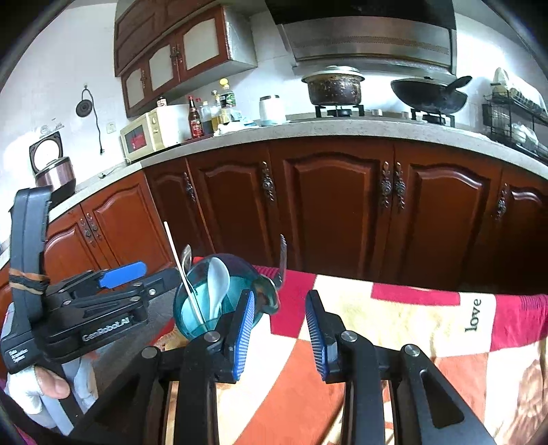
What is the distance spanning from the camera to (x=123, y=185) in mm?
884

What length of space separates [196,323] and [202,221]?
2.658ft

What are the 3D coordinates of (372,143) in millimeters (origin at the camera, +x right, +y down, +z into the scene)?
(276, -288, 514)

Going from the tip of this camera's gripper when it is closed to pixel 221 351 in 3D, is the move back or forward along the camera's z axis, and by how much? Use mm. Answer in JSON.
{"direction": "back", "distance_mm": 57}

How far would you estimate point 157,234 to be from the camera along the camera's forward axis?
1143mm

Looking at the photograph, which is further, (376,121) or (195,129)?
(195,129)

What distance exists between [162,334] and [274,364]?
23.9 centimetres

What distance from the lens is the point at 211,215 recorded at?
953 millimetres

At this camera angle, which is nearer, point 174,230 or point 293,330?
point 293,330

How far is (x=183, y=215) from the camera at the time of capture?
3.384ft

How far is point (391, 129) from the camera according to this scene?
0.452 meters

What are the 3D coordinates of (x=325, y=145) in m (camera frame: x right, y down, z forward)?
(0.150, -0.293, 0.578)

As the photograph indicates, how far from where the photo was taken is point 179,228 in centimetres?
111.3

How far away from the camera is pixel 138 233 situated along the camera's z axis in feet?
3.368

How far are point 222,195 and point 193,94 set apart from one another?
3.337 ft

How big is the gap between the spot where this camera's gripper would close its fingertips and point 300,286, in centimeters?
22.5

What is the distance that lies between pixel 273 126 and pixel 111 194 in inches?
34.89

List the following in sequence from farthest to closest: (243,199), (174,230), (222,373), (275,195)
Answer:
(174,230) → (243,199) → (275,195) → (222,373)

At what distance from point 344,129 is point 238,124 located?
530mm

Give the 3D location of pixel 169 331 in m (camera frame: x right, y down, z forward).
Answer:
(-0.215, 0.177, 0.359)

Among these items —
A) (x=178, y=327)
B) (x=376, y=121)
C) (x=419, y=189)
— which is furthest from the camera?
(x=419, y=189)

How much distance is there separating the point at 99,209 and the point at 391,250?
4.313 ft

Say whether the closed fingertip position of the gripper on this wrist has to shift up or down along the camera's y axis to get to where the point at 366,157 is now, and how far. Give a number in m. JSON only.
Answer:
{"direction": "up", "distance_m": 0.290}

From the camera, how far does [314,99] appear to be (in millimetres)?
679

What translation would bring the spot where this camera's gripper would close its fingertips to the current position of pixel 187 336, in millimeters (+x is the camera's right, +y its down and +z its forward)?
(-102, 70, 81)

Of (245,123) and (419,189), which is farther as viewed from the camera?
(245,123)

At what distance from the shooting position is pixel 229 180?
801 mm
